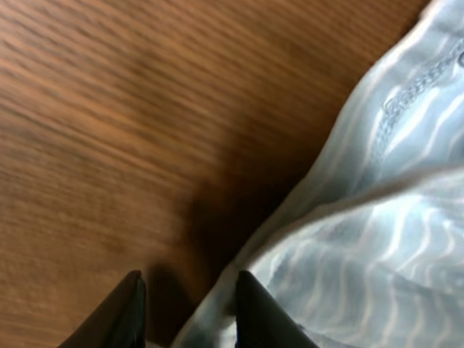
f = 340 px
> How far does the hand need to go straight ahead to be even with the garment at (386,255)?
It's 1.0 in.
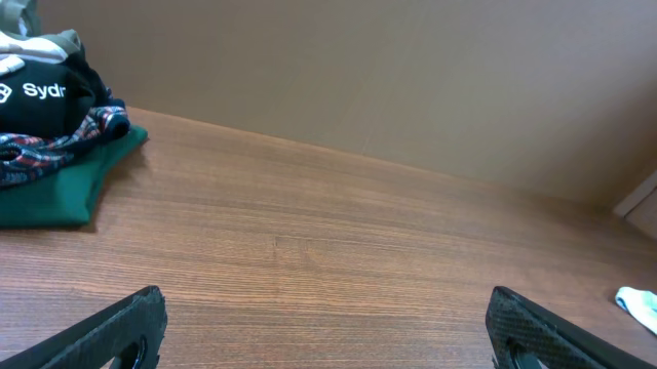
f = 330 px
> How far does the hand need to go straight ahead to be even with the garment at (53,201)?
It's 7.2 in.
